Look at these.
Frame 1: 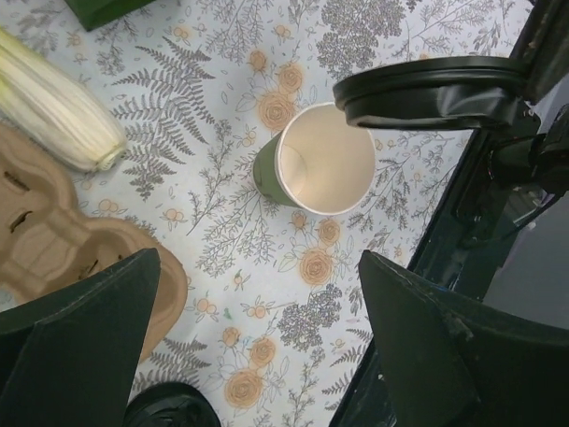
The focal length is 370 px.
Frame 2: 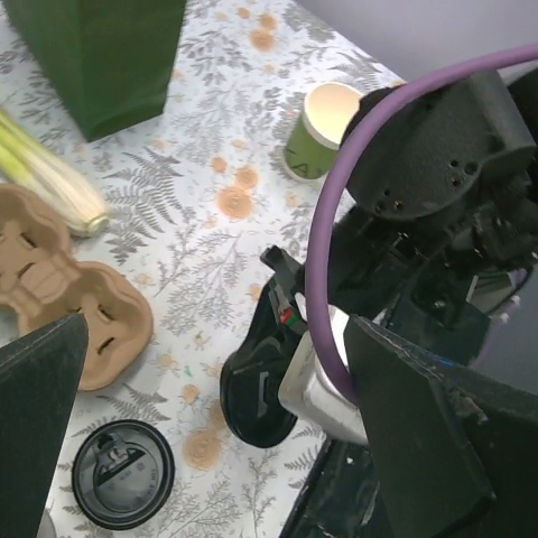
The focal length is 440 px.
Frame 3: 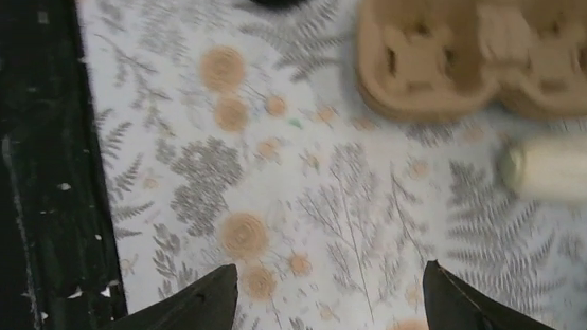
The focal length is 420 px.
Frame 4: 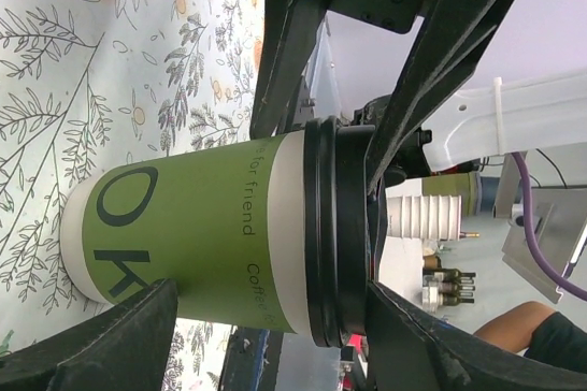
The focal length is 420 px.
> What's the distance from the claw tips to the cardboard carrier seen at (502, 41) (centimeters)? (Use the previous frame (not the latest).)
24.0 cm.
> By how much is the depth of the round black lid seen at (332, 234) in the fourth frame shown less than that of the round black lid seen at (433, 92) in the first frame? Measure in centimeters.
2.1 cm.
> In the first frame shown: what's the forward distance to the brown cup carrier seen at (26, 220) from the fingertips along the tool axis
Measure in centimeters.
9.4 cm.
